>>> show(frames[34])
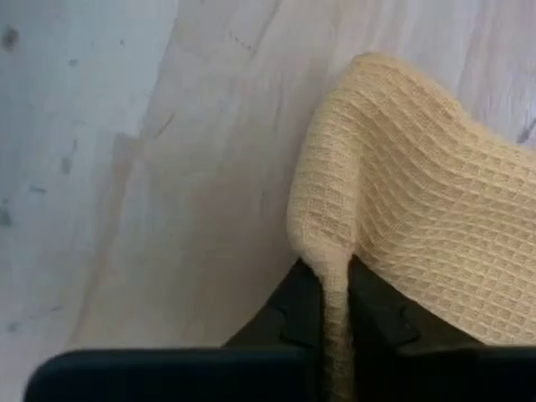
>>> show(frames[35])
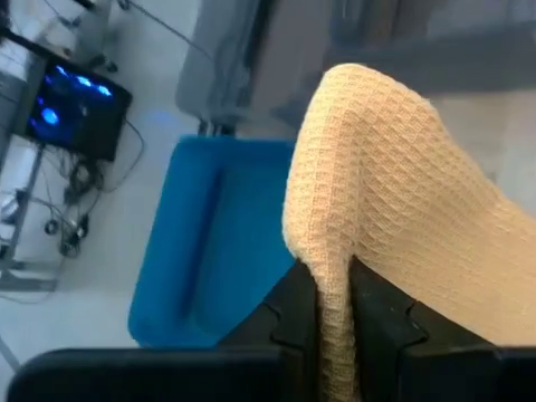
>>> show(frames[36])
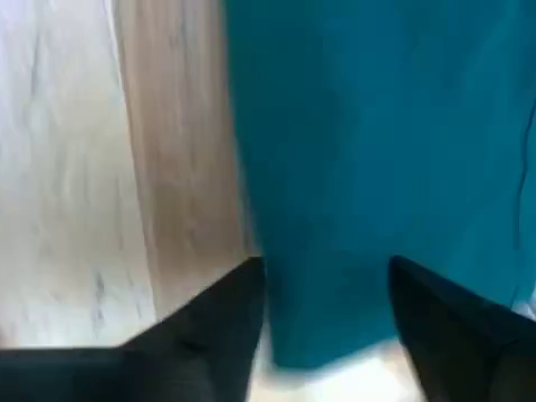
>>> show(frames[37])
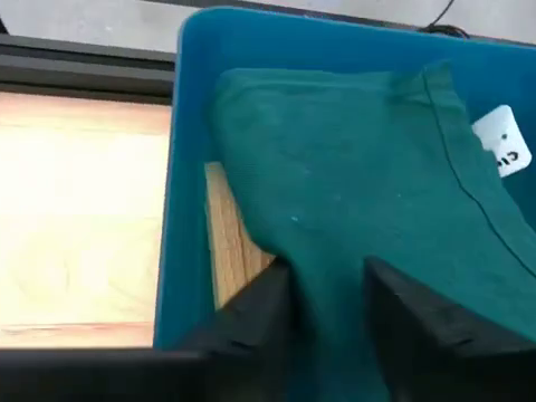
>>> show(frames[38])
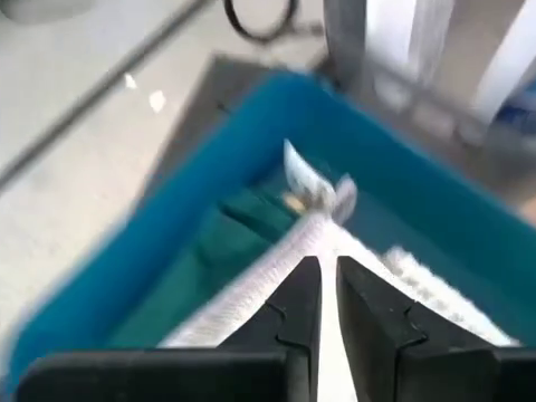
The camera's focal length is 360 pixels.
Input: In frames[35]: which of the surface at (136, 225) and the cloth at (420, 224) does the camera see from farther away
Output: I think the surface at (136, 225).
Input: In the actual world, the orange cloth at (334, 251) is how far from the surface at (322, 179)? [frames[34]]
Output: Around 2.0 centimetres, point to point.
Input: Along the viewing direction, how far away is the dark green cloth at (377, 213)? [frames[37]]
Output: Depth: 12.7 centimetres.
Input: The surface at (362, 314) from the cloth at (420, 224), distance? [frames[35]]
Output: approx 4.4 centimetres
